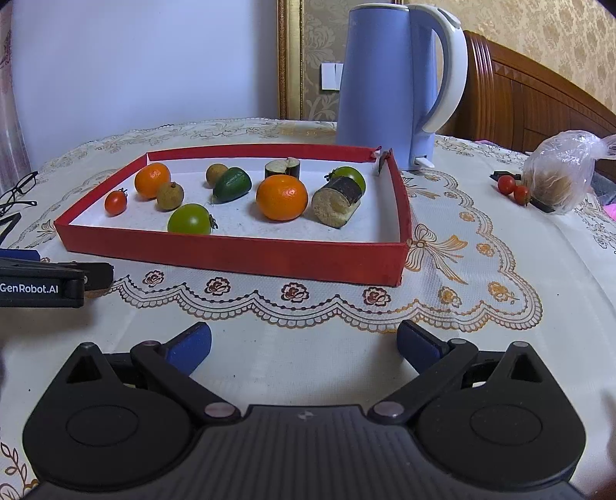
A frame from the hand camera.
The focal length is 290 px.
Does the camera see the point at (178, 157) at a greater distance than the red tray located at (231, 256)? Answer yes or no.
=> Yes
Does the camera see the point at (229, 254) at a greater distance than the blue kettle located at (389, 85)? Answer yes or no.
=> No
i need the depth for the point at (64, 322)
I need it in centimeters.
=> 15.1
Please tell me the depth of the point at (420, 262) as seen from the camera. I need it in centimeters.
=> 20.5
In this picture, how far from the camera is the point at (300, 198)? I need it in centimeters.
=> 23.6
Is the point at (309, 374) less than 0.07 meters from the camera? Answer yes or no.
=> No
